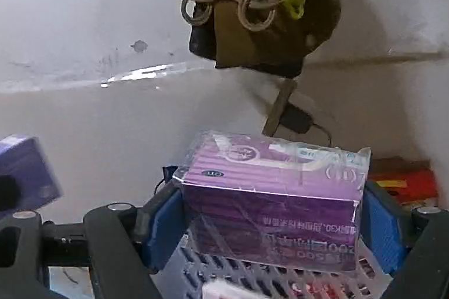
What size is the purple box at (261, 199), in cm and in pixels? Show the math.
Actual size: about 5.3 cm
Edge pixels: (183, 190), (358, 211)
Size in pixels = sqrt((358 - 183)^2 + (211 - 190)^2) = 176 px
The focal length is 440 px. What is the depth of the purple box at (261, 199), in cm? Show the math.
Depth = focal length * actual size / size in pixels = 440 * 5.3 / 176 = 13.2 cm
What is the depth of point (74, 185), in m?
1.005
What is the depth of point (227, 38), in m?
0.771
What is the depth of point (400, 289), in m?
0.065
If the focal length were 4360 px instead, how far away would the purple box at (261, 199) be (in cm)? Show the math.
Depth = focal length * actual size / size in pixels = 4360 * 5.3 / 176 = 131.3 cm
